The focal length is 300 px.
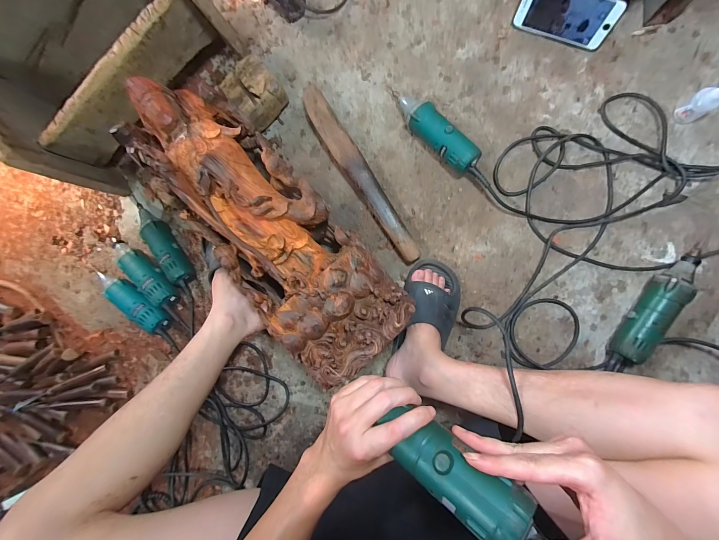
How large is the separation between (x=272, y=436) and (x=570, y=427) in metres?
0.545

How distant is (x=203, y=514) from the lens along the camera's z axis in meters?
0.427

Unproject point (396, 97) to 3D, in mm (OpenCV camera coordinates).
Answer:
(73, -341, 600)

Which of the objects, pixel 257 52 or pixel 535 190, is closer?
pixel 535 190

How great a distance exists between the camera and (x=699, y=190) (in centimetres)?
52.9

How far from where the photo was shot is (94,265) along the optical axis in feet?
2.362

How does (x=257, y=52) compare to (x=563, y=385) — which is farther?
(x=257, y=52)

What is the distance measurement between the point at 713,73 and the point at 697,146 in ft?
0.415

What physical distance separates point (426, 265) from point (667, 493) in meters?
0.395

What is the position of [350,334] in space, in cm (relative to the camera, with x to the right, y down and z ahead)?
(-1.4, 9.9, 46.7)

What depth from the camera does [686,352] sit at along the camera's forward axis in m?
0.527

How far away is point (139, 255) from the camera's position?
0.666 m

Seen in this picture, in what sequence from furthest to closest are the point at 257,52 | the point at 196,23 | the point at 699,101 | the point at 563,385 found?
the point at 257,52 → the point at 196,23 → the point at 699,101 → the point at 563,385

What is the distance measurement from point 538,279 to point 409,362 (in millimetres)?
289

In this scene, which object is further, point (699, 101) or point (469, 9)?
point (469, 9)

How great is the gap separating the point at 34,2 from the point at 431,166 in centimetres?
81.0

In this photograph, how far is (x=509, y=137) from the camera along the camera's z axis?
1.896 ft

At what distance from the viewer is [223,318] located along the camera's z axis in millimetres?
537

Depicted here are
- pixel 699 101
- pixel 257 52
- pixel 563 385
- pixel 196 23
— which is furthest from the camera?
pixel 257 52

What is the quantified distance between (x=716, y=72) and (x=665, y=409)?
0.616 meters

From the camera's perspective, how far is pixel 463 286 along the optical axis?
1.935 ft

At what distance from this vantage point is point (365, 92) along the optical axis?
623 millimetres

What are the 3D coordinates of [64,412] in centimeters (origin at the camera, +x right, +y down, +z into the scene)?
(-66.2, 32.0, 68.4)
